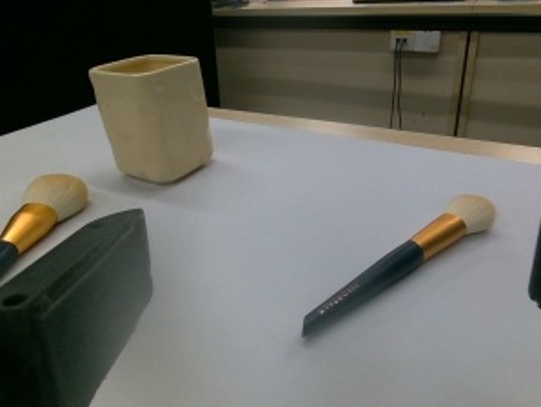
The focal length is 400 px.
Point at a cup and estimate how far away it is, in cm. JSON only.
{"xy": [147, 86], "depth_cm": 33.8}
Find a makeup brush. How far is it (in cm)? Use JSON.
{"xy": [469, 215], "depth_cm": 28.3}
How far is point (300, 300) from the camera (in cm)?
24.1
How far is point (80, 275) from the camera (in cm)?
6.2
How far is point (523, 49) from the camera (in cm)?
126.8
